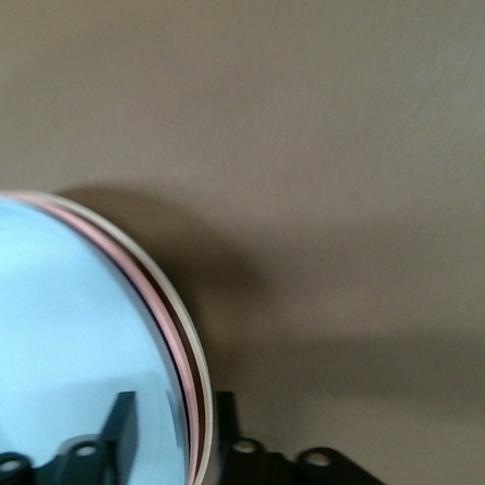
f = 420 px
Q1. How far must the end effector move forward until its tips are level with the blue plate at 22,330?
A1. about 1.3 in

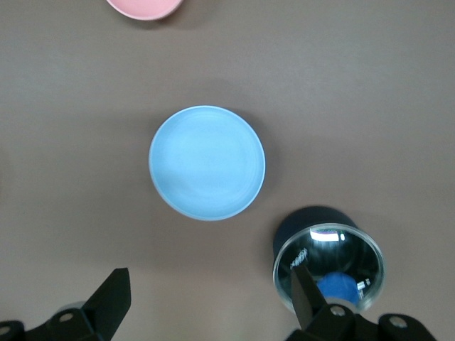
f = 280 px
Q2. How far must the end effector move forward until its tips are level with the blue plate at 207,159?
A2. about 12.8 in

